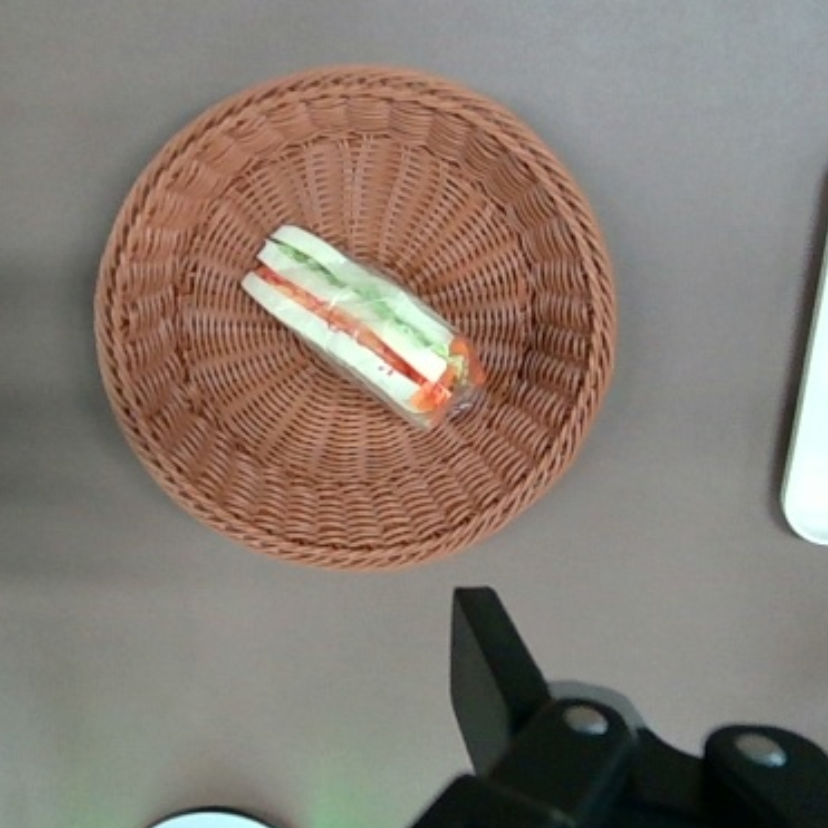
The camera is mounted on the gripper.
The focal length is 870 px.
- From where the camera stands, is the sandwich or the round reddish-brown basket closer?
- The sandwich
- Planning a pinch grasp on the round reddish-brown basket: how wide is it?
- About 29.1 centimetres
